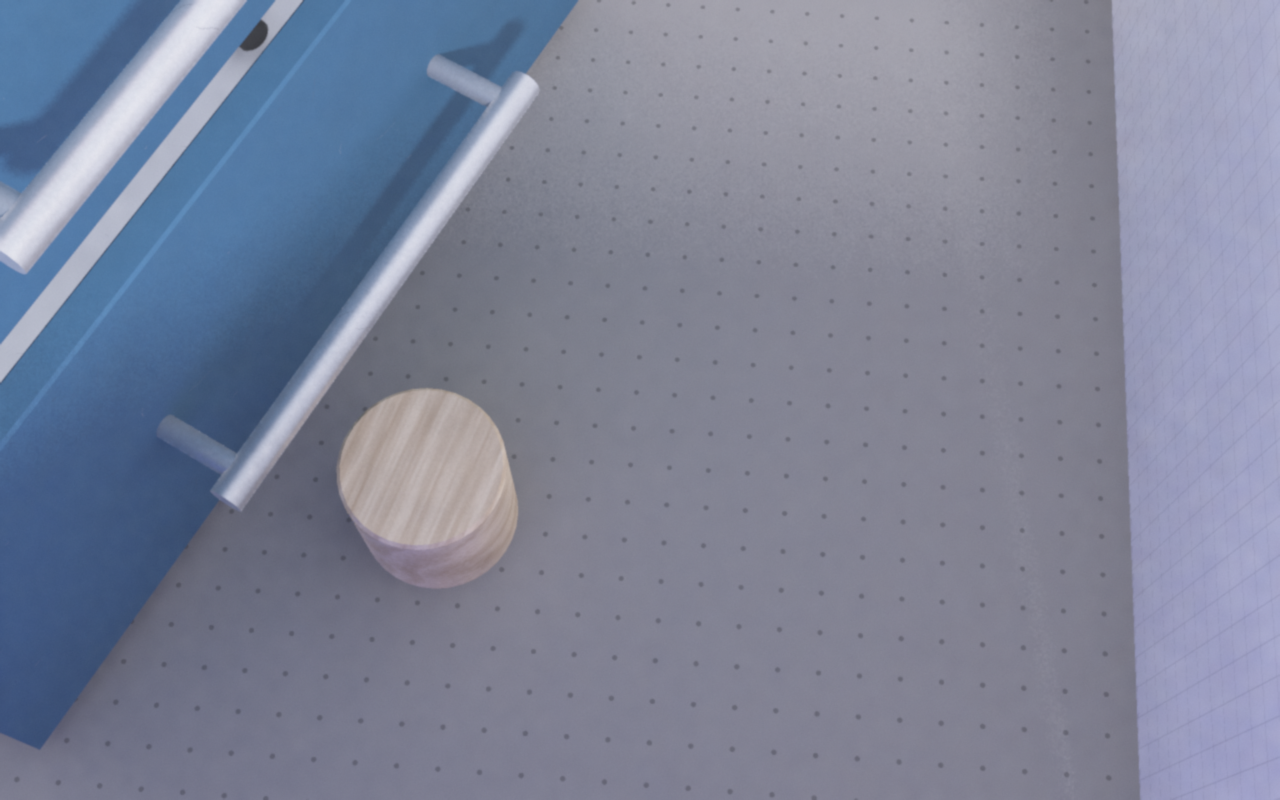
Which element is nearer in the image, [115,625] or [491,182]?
[115,625]

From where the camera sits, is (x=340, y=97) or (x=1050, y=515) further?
(x=1050, y=515)

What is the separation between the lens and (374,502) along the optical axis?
0.507m

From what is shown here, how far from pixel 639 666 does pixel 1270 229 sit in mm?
244

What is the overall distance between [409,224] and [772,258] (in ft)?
0.502

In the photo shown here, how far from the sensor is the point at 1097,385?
57.7cm

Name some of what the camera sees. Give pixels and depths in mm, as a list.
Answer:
- cylinder (429,487): 509 mm

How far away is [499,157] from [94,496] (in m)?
0.216

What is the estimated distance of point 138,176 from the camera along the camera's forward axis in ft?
1.952

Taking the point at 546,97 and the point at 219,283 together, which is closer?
the point at 219,283

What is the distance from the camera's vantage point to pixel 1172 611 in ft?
1.657

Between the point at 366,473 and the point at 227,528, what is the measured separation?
0.077 meters

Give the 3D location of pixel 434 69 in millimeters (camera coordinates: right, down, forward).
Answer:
(-68, -109, 527)

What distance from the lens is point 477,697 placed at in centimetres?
53.7

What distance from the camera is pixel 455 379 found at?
0.578 meters

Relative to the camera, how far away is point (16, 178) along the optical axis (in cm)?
37.7

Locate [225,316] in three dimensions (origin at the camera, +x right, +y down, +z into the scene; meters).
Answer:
(-0.126, -0.025, 0.485)

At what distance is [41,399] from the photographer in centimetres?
41.3
